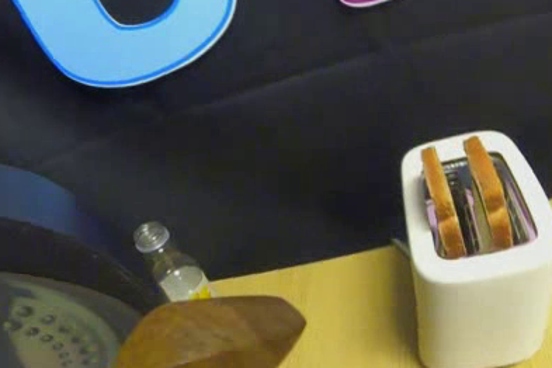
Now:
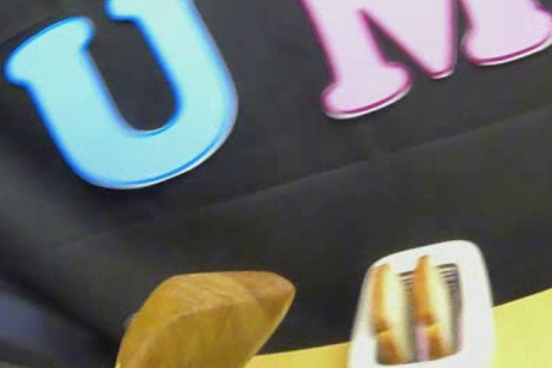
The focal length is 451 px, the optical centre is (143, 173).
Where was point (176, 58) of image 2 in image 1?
out of view
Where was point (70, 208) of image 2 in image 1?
[55, 116]
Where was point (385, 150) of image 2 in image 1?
[398, 43]
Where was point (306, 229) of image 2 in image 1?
[322, 123]
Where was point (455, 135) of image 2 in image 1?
[468, 32]
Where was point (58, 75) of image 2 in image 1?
out of view
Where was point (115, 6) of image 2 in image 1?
out of view
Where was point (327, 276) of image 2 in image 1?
[342, 181]
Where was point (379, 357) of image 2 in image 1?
[441, 249]
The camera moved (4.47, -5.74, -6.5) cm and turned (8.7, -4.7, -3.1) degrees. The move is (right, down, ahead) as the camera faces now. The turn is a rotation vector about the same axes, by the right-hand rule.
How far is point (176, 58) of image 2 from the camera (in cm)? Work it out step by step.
In image 1: out of view, so can't triangulate
Depth by eye ≈ 58.3 cm
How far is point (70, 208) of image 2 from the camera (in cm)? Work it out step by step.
In image 1: (55, 116)
Lens distortion: too large to triangulate
Depth by eye ≈ 70.3 cm
